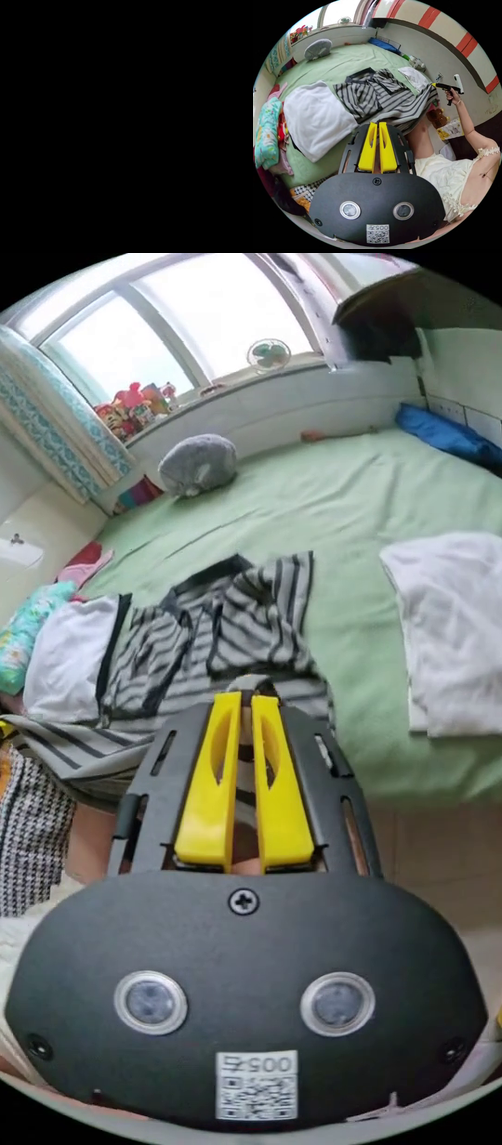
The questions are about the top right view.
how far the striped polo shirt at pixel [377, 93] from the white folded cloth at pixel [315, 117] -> 17.2 in
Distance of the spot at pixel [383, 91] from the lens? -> 21.1 in
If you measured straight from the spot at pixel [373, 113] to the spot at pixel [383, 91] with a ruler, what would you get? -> 8.5 in
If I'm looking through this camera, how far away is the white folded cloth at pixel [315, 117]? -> 10.3 in
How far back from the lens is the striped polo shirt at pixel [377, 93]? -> 20.4 in
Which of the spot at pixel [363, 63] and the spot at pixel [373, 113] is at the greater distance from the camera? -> the spot at pixel [363, 63]
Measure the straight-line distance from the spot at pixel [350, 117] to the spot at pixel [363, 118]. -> 3.5 in
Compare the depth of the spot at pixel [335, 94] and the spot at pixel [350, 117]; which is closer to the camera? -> the spot at pixel [350, 117]
